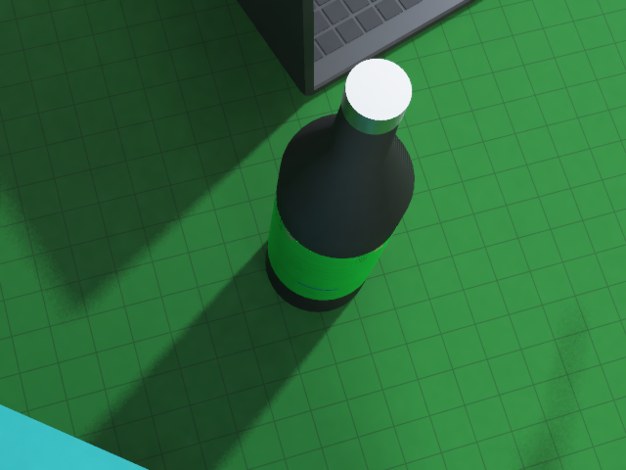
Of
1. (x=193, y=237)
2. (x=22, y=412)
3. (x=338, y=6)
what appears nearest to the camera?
(x=22, y=412)

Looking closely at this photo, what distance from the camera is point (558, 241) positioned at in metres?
0.755

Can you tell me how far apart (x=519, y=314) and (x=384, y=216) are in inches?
9.37

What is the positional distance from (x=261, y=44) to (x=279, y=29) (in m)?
0.073

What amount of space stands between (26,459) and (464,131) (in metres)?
0.493

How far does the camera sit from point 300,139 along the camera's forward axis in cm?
54.2

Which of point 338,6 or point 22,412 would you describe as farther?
point 338,6

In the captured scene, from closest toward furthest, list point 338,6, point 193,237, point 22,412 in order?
point 22,412, point 193,237, point 338,6

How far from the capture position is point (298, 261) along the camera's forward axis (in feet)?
2.011

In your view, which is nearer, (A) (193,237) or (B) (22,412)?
(B) (22,412)

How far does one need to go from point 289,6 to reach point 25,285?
0.892ft

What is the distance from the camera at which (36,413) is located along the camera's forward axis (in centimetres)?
68.5

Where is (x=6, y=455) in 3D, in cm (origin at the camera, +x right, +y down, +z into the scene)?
(-11.2, 8.1, 36.4)

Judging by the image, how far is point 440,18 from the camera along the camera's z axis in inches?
31.09

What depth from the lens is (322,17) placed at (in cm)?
77.6

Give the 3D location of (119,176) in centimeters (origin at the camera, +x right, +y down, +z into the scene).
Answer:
(-14.3, -4.3, 73.8)

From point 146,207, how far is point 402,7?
10.08 inches

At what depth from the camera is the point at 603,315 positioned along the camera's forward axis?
0.741 meters

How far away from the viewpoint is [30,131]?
2.435 feet

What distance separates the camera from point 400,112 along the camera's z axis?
443 mm

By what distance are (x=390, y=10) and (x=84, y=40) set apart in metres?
0.239

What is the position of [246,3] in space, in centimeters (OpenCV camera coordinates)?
(-5.0, -17.6, 75.5)

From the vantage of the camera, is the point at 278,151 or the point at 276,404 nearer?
the point at 276,404
